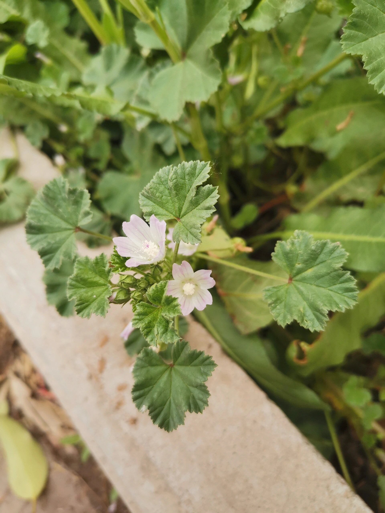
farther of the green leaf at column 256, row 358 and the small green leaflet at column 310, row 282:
the green leaf
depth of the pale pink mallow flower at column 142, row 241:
7 inches
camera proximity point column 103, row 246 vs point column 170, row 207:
point column 170, row 207
